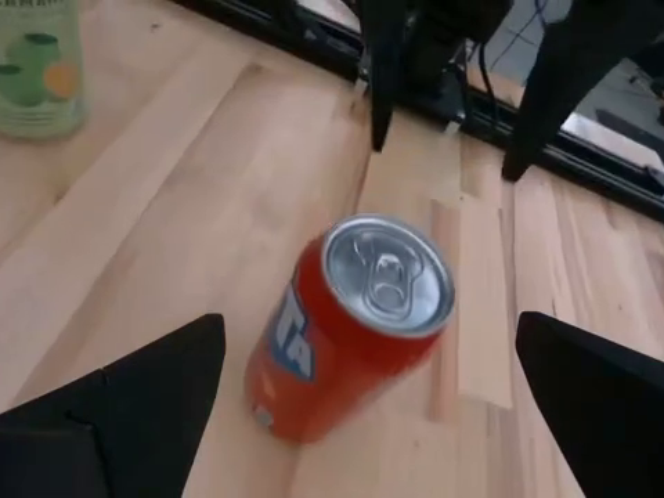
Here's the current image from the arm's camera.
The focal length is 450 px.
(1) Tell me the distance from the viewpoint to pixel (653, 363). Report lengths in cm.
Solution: About 7.5 centimeters.
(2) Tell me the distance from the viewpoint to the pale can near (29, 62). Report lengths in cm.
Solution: About 25.1 centimeters.
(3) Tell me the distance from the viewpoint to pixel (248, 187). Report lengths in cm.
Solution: About 33.6 centimeters.
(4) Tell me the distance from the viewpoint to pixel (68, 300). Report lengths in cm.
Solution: About 24.1 centimeters.
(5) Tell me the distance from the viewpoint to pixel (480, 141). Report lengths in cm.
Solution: About 49.7 centimeters.
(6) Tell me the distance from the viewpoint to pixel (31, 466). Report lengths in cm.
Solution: About 4.8 centimeters.
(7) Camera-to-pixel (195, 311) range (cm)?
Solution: About 26.3 centimeters.
